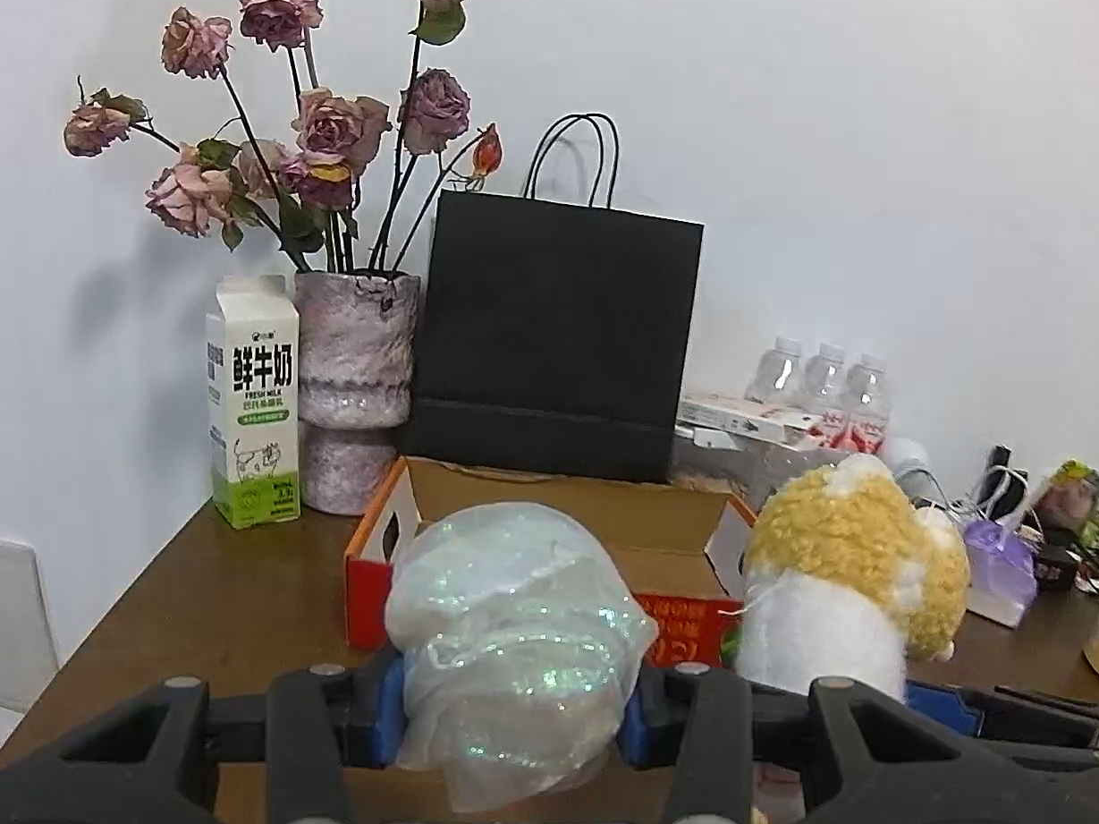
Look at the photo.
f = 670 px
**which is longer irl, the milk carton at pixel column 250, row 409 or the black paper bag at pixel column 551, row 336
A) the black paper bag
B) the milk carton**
A

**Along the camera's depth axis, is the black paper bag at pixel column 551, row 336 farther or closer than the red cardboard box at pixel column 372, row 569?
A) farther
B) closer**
A

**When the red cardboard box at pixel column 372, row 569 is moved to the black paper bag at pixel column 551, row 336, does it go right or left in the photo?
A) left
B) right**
B

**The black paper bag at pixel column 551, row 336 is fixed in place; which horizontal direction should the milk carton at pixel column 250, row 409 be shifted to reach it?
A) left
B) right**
B

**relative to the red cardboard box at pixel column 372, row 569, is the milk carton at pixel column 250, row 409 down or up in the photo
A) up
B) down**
A

